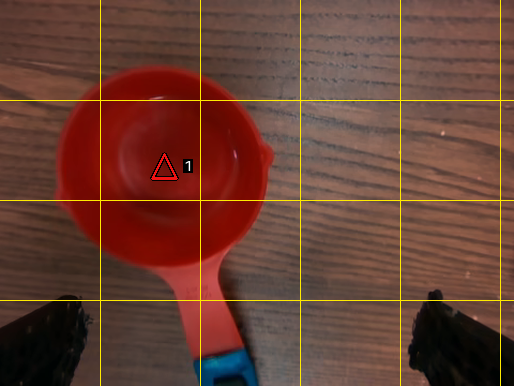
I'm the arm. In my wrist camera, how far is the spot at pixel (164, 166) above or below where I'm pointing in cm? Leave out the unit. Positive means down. -2.2
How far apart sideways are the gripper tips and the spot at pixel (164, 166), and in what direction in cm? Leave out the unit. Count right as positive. -3.5
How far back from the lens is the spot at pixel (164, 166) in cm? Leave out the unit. 13.5
